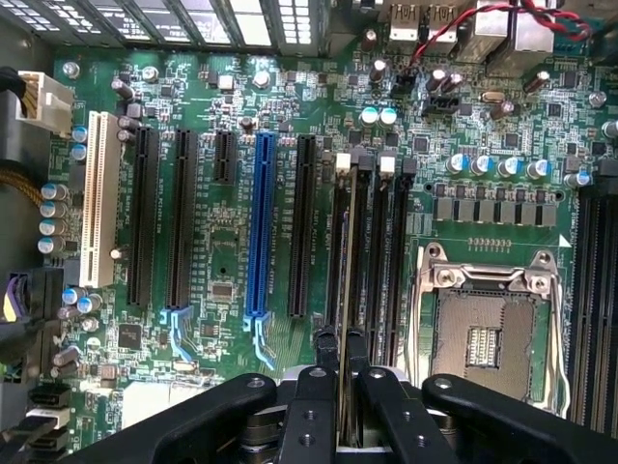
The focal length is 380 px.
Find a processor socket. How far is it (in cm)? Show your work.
Pixel: (484, 330)
Edges: (411, 308), (561, 334)
Apparent size = √((561 − 411)² + (334 − 308)²) = 152 px
Actual size ≈ 7.5 cm
Depth = focal length × actual size ÷ apparent size = 380 × 7.5 ÷ 152 = 18.8 cm
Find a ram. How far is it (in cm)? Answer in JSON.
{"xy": [347, 250], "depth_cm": 18.8}
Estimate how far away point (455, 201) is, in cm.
19.1
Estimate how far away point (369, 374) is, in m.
0.112
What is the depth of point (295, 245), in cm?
19.1
